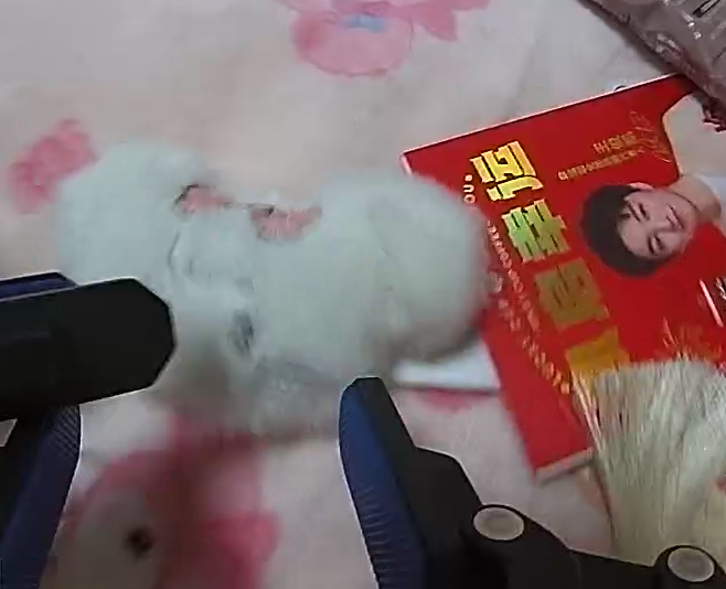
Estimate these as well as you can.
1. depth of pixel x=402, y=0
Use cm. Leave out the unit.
19
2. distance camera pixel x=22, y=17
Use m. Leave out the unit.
0.19
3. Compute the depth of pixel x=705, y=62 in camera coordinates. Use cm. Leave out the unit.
17
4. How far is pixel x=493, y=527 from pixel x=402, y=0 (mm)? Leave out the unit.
156
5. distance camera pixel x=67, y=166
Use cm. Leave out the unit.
18
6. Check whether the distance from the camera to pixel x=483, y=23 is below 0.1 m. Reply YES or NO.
NO
